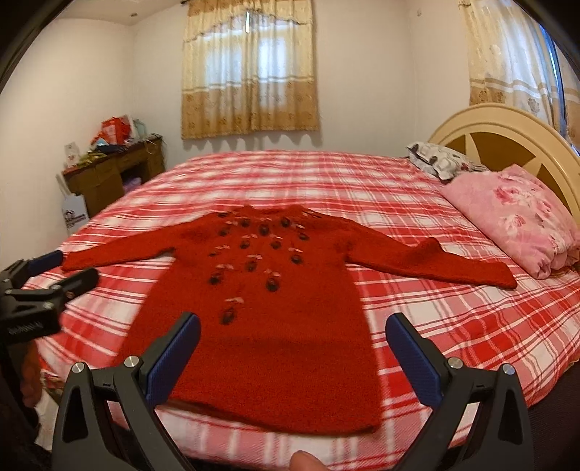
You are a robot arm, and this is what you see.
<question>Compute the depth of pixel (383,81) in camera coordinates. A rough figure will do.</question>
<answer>165 cm</answer>
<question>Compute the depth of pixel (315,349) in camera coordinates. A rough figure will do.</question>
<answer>25 cm</answer>
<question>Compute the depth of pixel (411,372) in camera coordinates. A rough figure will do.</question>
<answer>8 cm</answer>
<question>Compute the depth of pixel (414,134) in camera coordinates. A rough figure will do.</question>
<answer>173 cm</answer>
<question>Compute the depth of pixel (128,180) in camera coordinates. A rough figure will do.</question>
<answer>177 cm</answer>
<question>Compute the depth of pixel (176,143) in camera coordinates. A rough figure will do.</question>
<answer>214 cm</answer>
